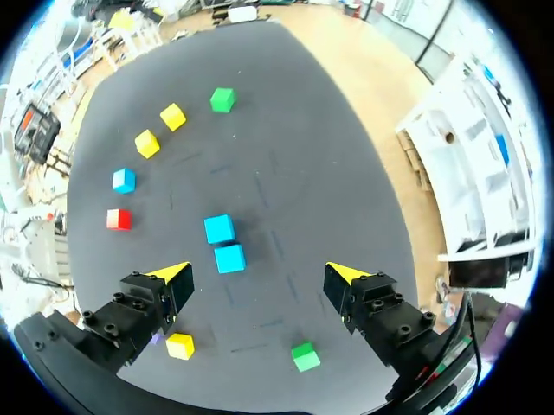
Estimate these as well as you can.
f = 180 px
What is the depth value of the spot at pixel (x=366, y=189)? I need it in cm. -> 25.3 centimetres.
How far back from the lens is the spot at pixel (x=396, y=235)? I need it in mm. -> 236 millimetres.
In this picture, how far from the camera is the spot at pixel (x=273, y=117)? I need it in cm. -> 28.1 centimetres.
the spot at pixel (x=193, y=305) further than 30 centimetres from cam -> No.
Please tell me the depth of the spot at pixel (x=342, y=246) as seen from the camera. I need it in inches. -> 9.2 inches.
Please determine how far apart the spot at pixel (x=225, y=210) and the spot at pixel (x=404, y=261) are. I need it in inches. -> 11.7 inches.
